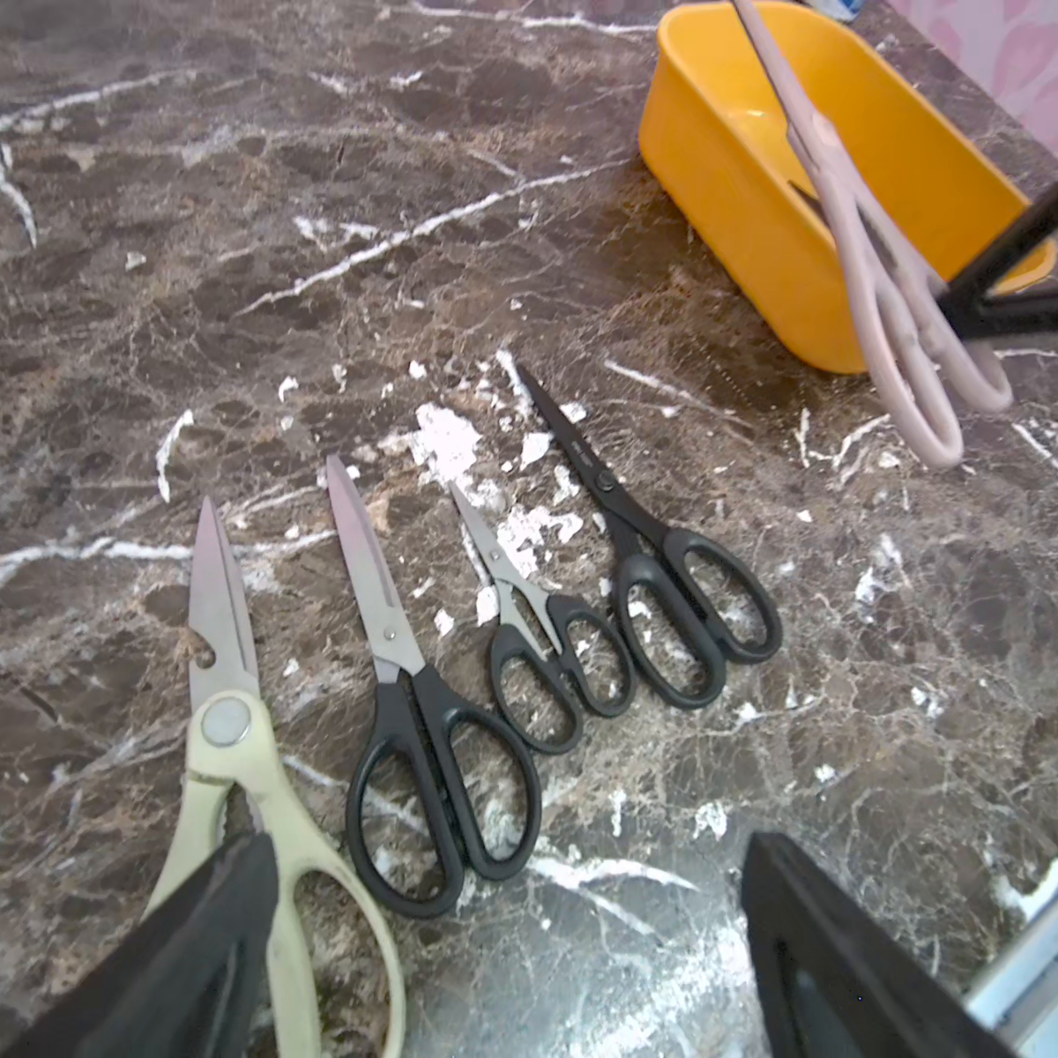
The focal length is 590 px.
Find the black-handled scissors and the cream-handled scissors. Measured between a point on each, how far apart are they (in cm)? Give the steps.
Black-handled scissors: pixel (647, 570), depth ≈ 25.7 cm
Cream-handled scissors: pixel (230, 751), depth ≈ 19.6 cm
Difference in the image plane ≈ 16.1 cm
Depth difference = 25.7 - 19.6 = 6.1 cm
Total distance = sqrt(difference in the image plane^2 + depth difference^2) = sqrt(16.1^2 + 6.1^2) = 17.2 cm
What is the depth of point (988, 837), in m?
0.246
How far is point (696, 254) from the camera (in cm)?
37.2
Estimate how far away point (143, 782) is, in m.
0.197
